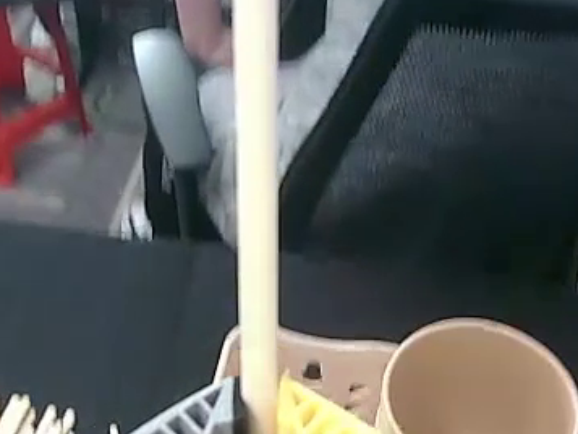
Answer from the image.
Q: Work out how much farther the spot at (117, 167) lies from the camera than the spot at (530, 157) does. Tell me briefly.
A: Around 110.9cm deeper.
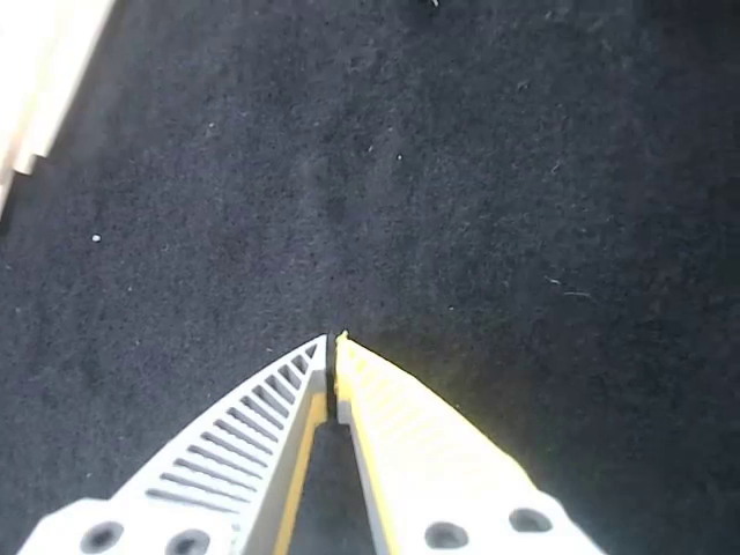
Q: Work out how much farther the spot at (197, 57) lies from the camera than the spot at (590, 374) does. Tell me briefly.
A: Around 2.1cm deeper.
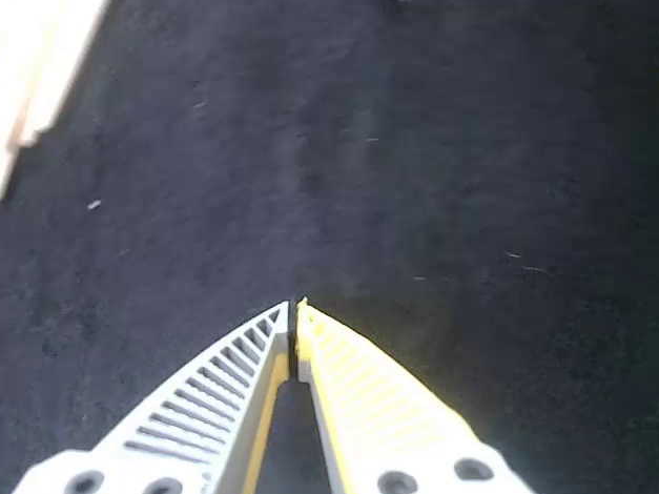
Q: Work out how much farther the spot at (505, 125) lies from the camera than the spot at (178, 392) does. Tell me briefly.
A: Around 4.3cm deeper.
